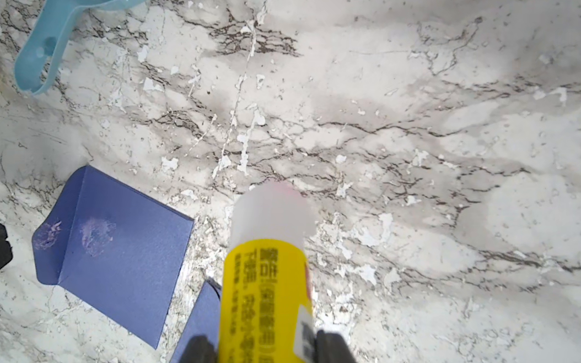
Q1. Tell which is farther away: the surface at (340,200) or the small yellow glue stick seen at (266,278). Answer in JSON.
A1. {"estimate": "surface at (340,200)"}

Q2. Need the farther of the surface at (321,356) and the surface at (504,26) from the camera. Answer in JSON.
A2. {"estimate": "surface at (504,26)"}

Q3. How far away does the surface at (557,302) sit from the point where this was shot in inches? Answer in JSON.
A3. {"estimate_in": 9.2}

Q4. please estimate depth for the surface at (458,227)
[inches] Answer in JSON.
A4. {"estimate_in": 9.5}

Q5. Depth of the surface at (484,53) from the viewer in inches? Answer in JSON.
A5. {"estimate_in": 8.8}

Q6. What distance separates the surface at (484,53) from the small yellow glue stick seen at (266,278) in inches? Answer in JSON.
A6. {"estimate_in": 8.1}

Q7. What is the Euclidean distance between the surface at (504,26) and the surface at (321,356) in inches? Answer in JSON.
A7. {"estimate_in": 8.6}

